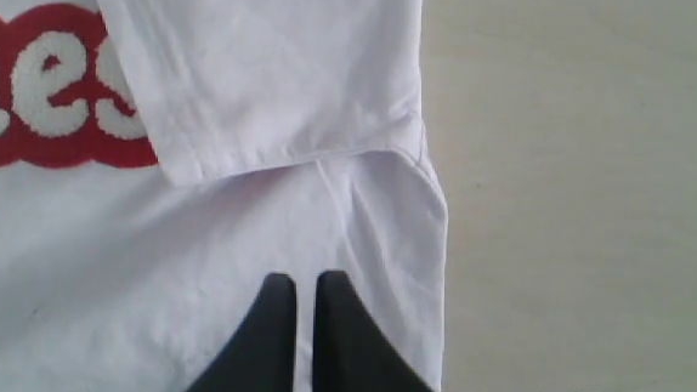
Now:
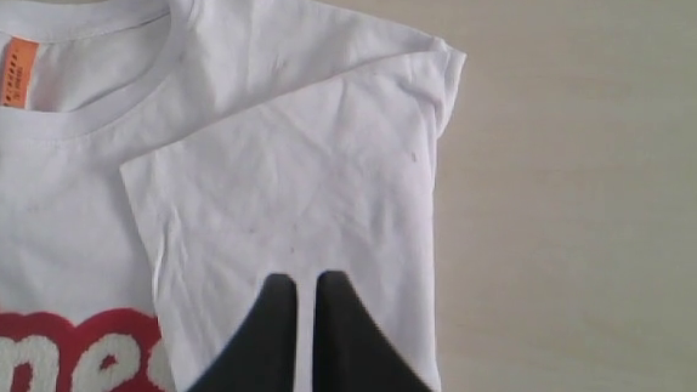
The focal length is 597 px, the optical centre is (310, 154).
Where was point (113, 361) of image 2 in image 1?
[56, 61]
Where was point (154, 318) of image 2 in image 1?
[98, 13]
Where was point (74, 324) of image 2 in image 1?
[5, 20]
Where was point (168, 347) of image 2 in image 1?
[116, 43]
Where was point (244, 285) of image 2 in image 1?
out of view
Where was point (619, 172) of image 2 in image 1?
out of view
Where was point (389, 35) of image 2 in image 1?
out of view
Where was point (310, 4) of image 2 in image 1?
out of view
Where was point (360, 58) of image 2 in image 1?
out of view
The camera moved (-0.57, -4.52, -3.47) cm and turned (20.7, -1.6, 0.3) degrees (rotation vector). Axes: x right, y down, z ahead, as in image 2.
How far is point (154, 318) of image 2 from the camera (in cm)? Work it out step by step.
Same point in image 1: (98, 13)
Lens distortion: small
Without the rotation = (98, 13) rotated by (-20.7, 1.6, -0.3) degrees = (120, 233)
Parallax in y = 233 - 318 = -85 px
Pixels from centre = 233 - 154 = 79 px
Depth = (focal length · move down - pixels from centre · move ahead) / parallax = (597 · (-4.52) - 79 · (-3.47)) / (-85) = (-2698.44 - (-274.13)) / (-85) = -2424.31 / (-85) = 28.5 cm
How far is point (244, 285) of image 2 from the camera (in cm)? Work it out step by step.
Same point in image 1: out of view, so can't triangulate
Estimated depth ≈ 29.1 cm
